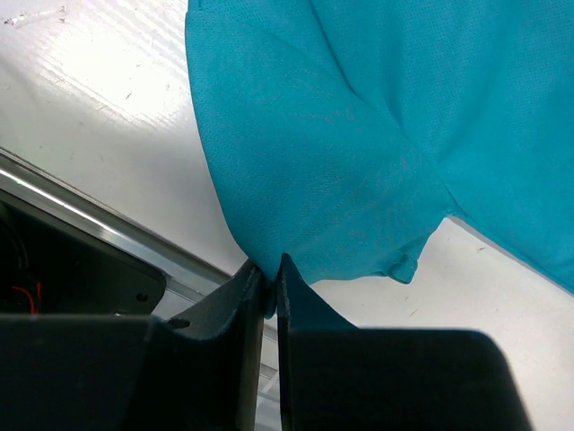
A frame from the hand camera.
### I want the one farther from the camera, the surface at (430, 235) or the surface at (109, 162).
The surface at (430, 235).

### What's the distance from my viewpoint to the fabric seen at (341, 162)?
7.4 inches.

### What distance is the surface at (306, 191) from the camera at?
7.4 inches.

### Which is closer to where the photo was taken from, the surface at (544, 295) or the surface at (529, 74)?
The surface at (529, 74).

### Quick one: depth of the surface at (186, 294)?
8.7 inches.

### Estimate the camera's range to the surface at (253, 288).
4.0 inches.

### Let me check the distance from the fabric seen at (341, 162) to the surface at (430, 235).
3.7 inches.

